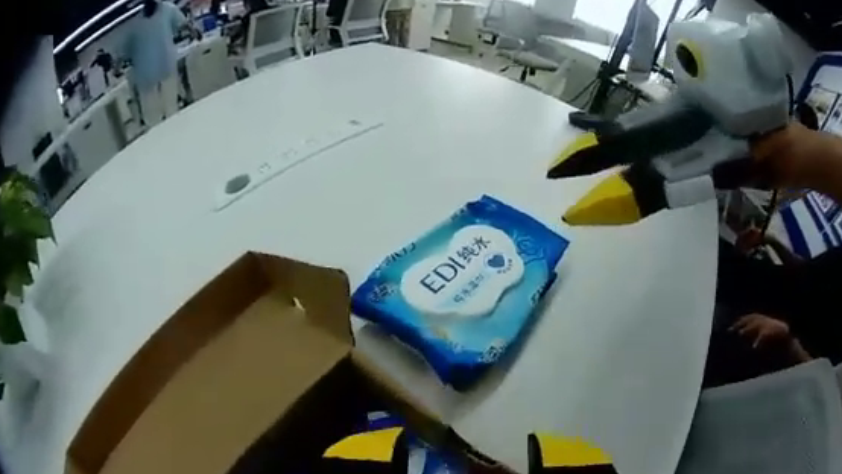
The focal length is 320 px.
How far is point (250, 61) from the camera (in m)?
1.404
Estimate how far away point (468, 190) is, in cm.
38.2
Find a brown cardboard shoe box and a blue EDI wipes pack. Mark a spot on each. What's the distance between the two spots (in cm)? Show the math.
Brown cardboard shoe box: pixel (253, 374), depth ≈ 15.2 cm
Blue EDI wipes pack: pixel (459, 292), depth ≈ 24.0 cm
Gap in the image plane ≈ 12.9 cm
Depth gap = 24.0 - 15.2 = 8.8 cm
Straight-line distance = sqrt(gap in the image plane^2 + depth gap^2) = sqrt(12.9^2 + 8.8^2) = 15.6 cm
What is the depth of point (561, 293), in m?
0.309
